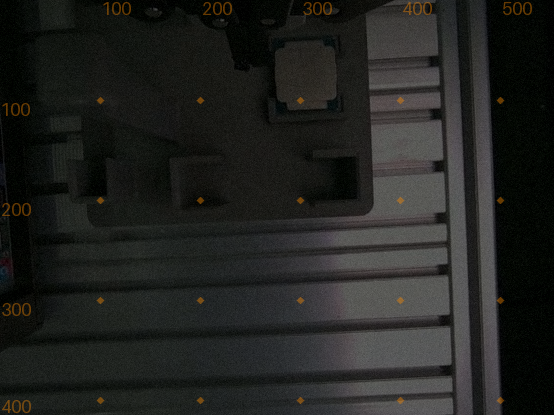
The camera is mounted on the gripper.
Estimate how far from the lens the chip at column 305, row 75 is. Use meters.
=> Depth: 0.269 m.
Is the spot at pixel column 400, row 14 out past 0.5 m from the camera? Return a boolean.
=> False
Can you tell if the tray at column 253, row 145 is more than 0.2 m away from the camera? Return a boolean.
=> True
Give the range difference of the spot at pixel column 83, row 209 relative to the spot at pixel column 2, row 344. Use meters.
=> 0.047 m behind.
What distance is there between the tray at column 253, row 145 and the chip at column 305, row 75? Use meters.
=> approx 0.063 m
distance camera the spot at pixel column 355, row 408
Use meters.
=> Looks like 0.304 m.
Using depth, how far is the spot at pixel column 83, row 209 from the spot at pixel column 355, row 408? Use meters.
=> Roughly 0.265 m in a straight line.
